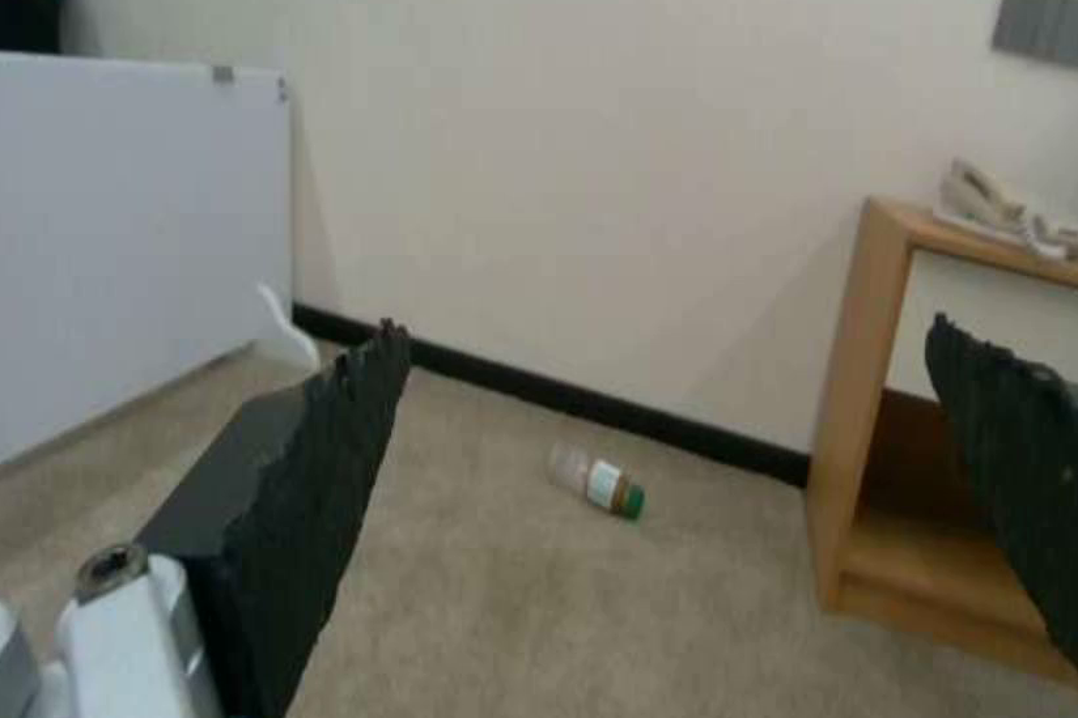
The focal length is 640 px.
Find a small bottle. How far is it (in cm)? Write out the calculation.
Location: (599, 481)
Opposite edges: (550, 457), (643, 505)
Size in the image = √((643 - 550)² + (505 - 457)²) = 105 px
Physical size ≈ 17.2 cm
Depth = focal length × physical size / size in the image = 640 × 17.2 / 105 = 104.8 cm
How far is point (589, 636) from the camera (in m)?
0.816
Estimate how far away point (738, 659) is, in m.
0.835
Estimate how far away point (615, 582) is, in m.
0.910
